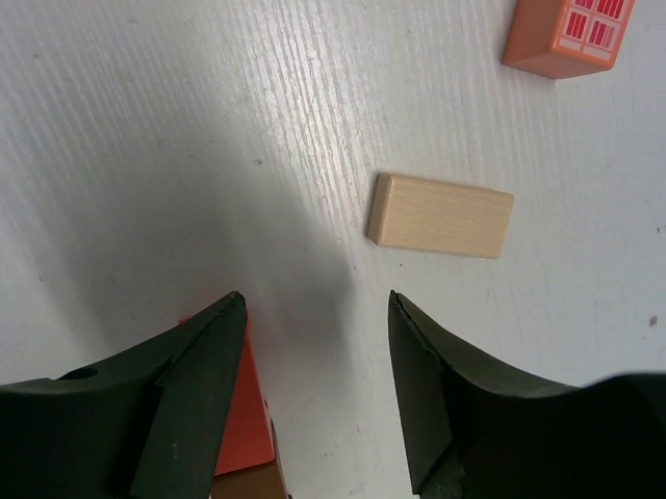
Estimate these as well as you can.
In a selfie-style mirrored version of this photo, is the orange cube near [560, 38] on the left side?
yes
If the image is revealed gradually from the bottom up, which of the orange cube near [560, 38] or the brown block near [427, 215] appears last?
the orange cube
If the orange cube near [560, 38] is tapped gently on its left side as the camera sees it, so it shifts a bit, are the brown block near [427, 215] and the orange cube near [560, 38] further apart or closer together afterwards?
further apart
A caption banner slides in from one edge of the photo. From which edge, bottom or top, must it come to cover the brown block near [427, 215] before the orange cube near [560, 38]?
bottom
